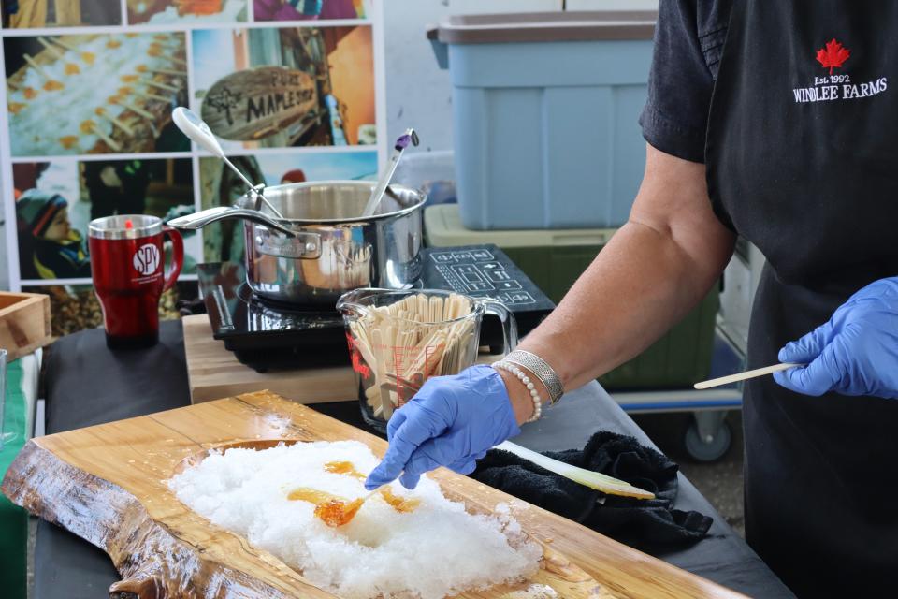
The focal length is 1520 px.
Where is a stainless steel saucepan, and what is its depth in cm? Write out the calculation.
Location: (325, 239)
Opposite edges: (168, 224), (421, 241)
Apparent span = sqrt((421 - 168)**2 + (241 - 224)**2) = 254 px
True span ~ 30.1 cm
Distance = focal length * true span / apparent span = 1520 * 30.1 / 254 = 180.1 cm
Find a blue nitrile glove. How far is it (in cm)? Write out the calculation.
Location: (447, 426)
Opposite edges: (365, 482), (505, 388)
Apparent span = sqrt((505 - 365)**2 + (482 - 388)**2) = 169 px
True span ~ 16.3 cm
Distance = focal length * true span / apparent span = 1520 * 16.3 / 169 = 146.6 cm
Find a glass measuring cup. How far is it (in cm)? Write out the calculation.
Location: (412, 341)
Opposite edges: (354, 363), (505, 307)
Apparent span = sqrt((505 - 354)**2 + (363 - 307)**2) = 161 px
True span ~ 17.6 cm
Distance = focal length * true span / apparent span = 1520 * 17.6 / 161 = 166.2 cm
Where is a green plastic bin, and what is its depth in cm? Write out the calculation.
Location: (561, 274)
Opposite edges: (432, 207), (710, 367)
Apparent span = sqrt((710 - 432)**2 + (367 - 207)**2) = 321 px
True span ~ 60.4 cm
Distance = focal length * true span / apparent span = 1520 * 60.4 / 321 = 286.0 cm
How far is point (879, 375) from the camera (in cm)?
142.4
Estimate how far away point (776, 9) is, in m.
1.55
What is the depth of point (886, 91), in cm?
147.4
